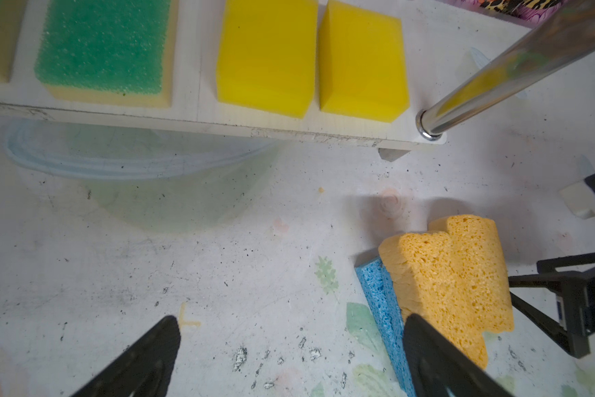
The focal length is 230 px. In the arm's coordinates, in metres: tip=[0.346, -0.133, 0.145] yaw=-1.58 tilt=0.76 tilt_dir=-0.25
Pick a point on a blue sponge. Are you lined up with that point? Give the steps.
Blue sponge: at (373, 275)
Going straight down, the gripper lands at: (258, 294)
Offset right in the picture ≈ 0.113 m
Offset up in the picture ≈ 0.015 m
Picture right, in the arm's axes = (cos(yaw), sin(yaw)) = (cos(-1.58), sin(-1.58)) = (-0.009, -1.000)
Picture up, in the arm's axes = (-sin(yaw), cos(yaw)) = (1.000, -0.009)
Move = offset right * picture right + offset up * picture up = 0.113 * (-0.009, -1.000) + 0.015 * (1.000, -0.009) = (0.014, -0.113) m
New position = tip + move = (0.346, -0.133) + (0.014, -0.113) = (0.360, -0.246) m
Distance to move = sqrt(0.014^2 + (-0.113)^2) = 0.114 m
Lined up (within 0.02 m)? 0.114 >= 0.02, so no
